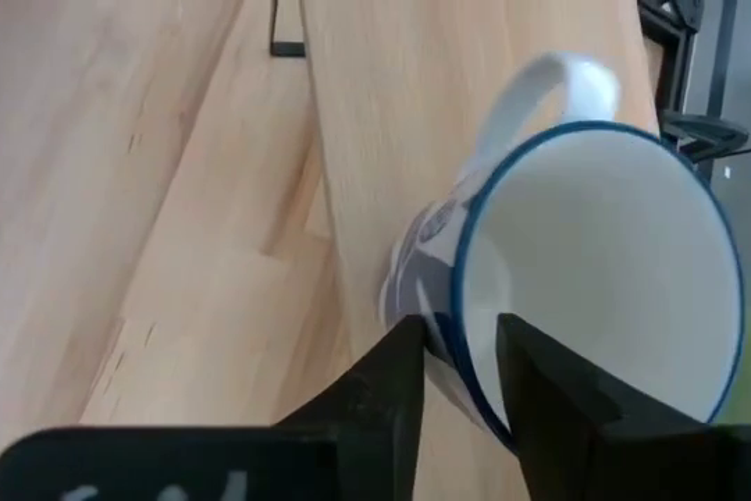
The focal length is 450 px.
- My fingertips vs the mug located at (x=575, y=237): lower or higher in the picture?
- Lower.
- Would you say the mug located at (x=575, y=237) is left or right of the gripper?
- Right.
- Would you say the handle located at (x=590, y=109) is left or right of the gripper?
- Right.
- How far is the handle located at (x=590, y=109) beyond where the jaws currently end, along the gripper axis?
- 1.2 inches.
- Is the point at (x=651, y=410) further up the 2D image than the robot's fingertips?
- No.
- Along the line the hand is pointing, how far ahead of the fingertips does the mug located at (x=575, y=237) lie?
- 1.8 inches.
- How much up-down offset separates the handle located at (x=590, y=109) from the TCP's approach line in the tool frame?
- 2.0 inches up.
